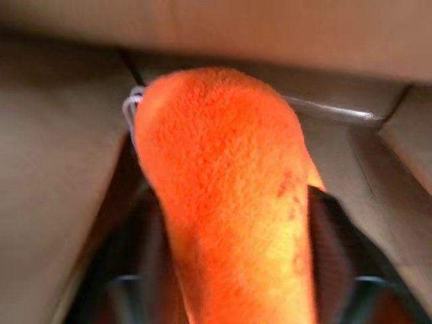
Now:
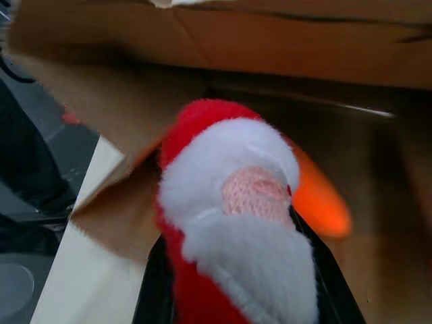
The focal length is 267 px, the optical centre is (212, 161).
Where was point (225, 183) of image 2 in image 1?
moved
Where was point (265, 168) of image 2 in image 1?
moved
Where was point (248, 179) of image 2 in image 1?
moved
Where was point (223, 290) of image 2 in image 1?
moved
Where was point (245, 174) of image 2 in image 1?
moved
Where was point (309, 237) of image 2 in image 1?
on the gripper
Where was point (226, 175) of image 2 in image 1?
moved
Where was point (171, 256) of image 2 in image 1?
on the gripper
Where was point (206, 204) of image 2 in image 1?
moved
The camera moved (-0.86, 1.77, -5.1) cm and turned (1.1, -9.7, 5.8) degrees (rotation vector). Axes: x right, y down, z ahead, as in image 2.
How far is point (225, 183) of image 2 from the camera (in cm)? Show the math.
Same point in image 1: it moved, so can't triangulate
Depth ≈ 5.6 cm
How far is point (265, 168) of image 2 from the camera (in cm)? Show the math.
Same point in image 1: it moved, so can't triangulate
Depth ≈ 6.0 cm
